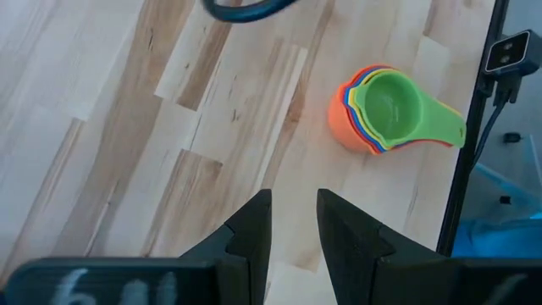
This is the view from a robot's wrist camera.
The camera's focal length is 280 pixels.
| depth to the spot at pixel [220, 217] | 274 mm |
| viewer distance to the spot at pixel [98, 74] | 260 mm |
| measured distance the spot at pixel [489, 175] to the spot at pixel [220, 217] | 1491 mm |
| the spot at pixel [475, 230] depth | 344 mm |
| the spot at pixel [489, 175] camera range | 1295 mm |
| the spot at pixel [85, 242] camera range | 246 mm |
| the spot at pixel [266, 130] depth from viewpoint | 292 mm |
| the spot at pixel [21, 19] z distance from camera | 249 mm |
